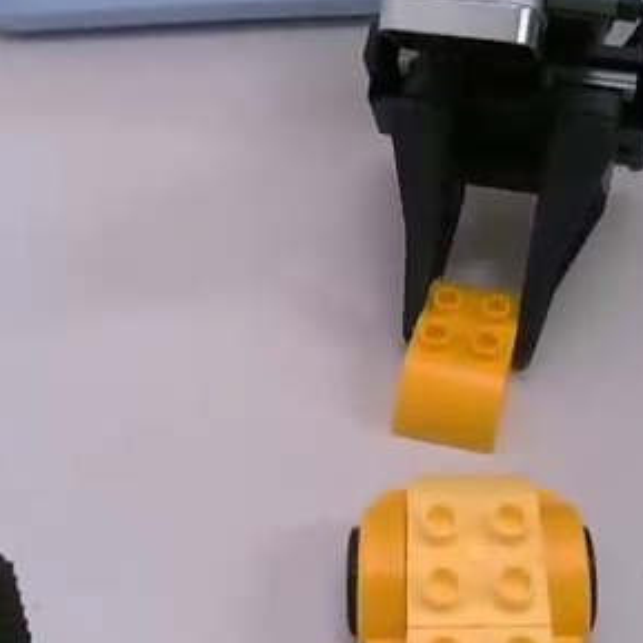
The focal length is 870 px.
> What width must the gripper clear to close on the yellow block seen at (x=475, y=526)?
about 1.2 in
